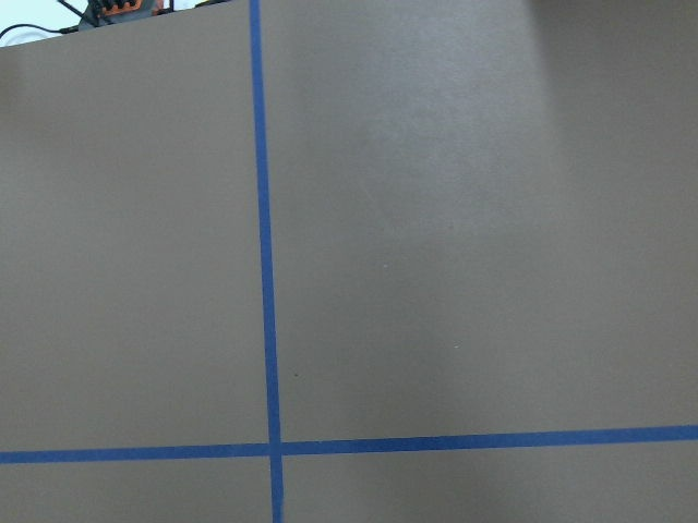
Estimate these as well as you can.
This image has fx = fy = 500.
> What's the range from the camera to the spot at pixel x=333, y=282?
~0.415 meters
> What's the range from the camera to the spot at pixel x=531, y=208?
~0.395 meters
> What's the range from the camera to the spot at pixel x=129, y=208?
~0.458 meters
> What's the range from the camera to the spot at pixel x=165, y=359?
~0.432 meters
